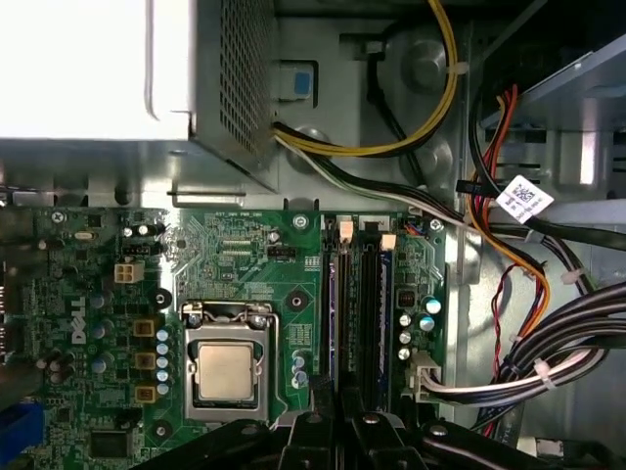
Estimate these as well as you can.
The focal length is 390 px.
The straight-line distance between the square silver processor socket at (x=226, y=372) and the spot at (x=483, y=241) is 15.9 cm.
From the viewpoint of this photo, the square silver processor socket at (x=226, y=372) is 20.7 cm away.
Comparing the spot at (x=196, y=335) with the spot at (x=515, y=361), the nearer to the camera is the spot at (x=515, y=361).
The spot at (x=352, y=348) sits 20.3 cm from the camera.
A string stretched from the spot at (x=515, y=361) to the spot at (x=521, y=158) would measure 11.4 cm.
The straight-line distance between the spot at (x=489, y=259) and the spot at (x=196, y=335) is 16.7 cm.
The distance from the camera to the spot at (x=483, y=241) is 21.7 cm.
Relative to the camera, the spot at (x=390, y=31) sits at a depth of 21.2 cm.
